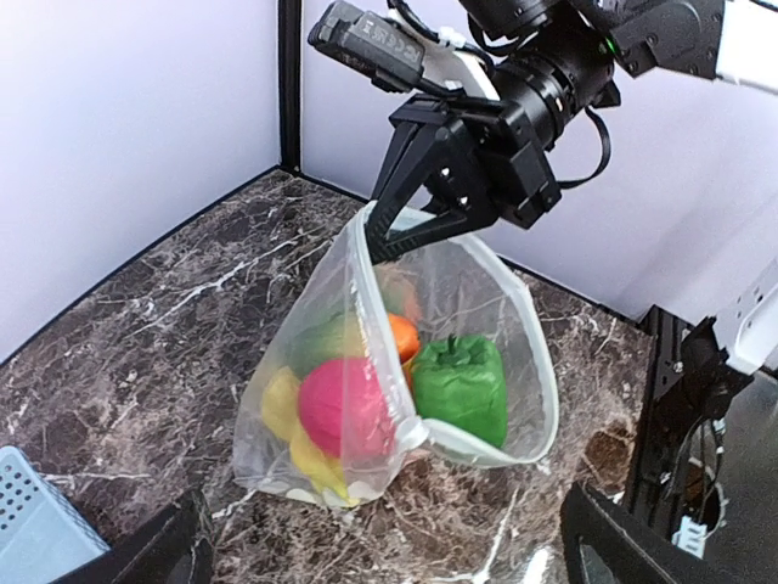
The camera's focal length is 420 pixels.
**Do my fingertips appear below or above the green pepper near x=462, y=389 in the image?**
below

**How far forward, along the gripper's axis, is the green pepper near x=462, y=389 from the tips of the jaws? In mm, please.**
around 157 mm

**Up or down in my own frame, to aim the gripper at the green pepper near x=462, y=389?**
down

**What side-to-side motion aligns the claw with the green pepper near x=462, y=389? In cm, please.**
5.2 cm right

